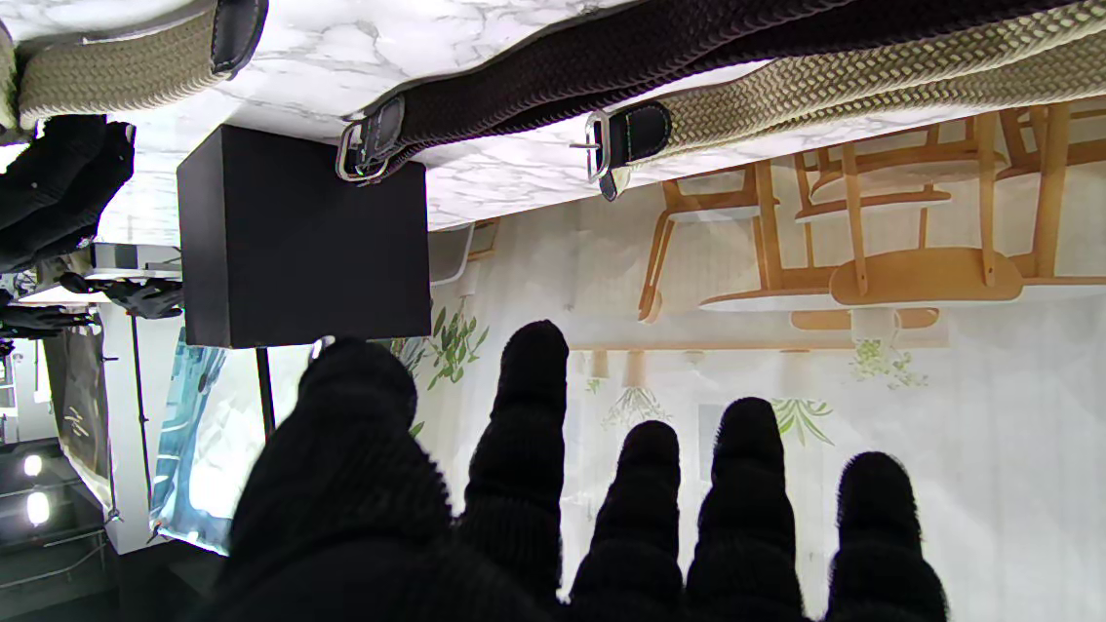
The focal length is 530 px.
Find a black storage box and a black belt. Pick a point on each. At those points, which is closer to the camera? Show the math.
Black storage box: at (305, 251), depth ≈ 37.7 cm
Black belt: at (756, 7), depth ≈ 18.2 cm
Compare the depths: 18.2 < 37.7
Closer: black belt
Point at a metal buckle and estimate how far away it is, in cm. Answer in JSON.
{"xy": [353, 177], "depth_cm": 34.0}
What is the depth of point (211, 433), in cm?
194.1
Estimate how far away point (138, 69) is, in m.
0.231
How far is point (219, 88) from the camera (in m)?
0.287
